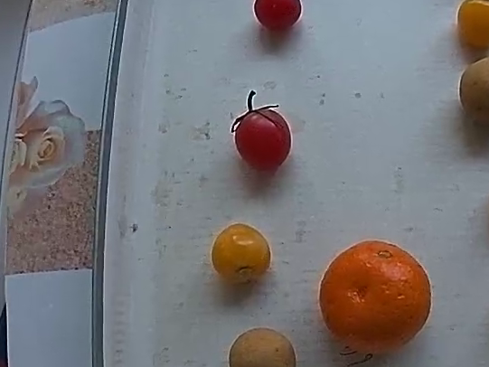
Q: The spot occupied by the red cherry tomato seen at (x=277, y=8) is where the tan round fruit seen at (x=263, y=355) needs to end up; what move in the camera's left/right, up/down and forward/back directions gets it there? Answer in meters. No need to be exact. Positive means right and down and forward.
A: (+0.00, -0.14, +0.03)
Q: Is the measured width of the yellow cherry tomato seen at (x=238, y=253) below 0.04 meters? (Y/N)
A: Y.
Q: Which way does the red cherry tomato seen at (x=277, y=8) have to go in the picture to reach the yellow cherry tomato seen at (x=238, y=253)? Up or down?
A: down
